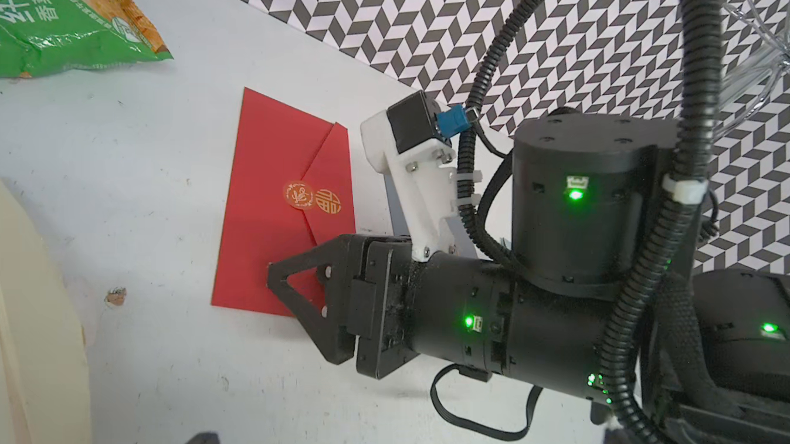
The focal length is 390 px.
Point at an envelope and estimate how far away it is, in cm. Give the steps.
Position in the image: (289, 209)
Endpoints: (228, 196), (353, 216)
Size in pixels = √((353 - 228)² + (216 - 196)²) = 127 px
Actual size ≈ 11.5 cm
Distance from the camera = focal length × actual size / size in pixels = 390 × 11.5 / 127 = 35.3 cm
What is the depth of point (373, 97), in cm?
53.7
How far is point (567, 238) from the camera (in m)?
0.158
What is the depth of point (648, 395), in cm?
15.5
